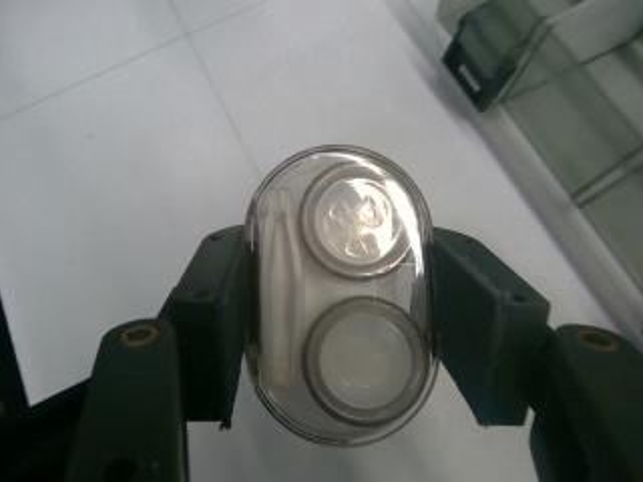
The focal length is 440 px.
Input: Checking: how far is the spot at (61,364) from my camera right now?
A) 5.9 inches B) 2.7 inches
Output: A) 5.9 inches
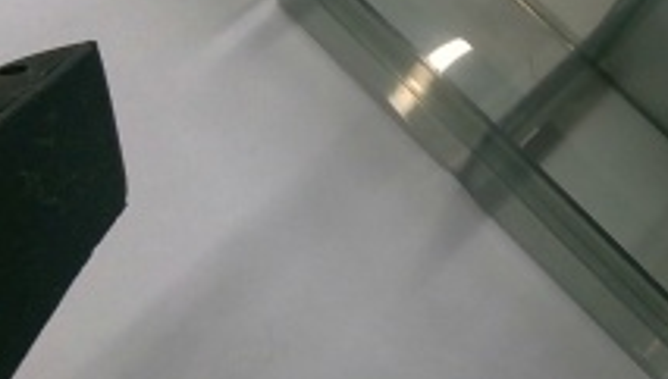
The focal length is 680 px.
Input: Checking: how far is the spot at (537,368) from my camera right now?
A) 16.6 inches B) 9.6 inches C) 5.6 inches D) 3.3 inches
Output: C) 5.6 inches
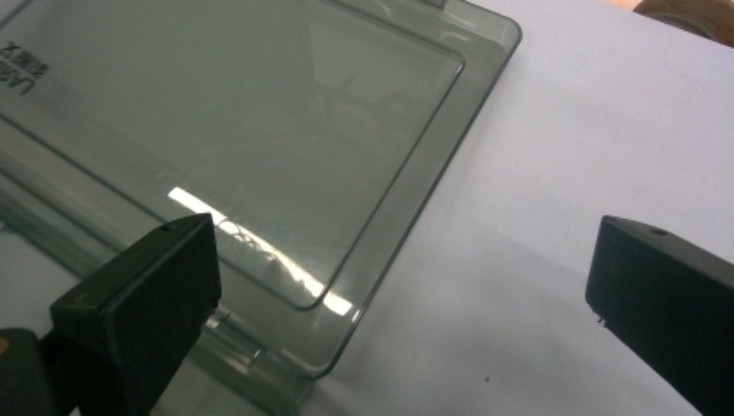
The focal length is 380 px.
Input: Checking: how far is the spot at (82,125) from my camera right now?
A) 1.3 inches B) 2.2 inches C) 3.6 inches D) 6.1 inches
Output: D) 6.1 inches
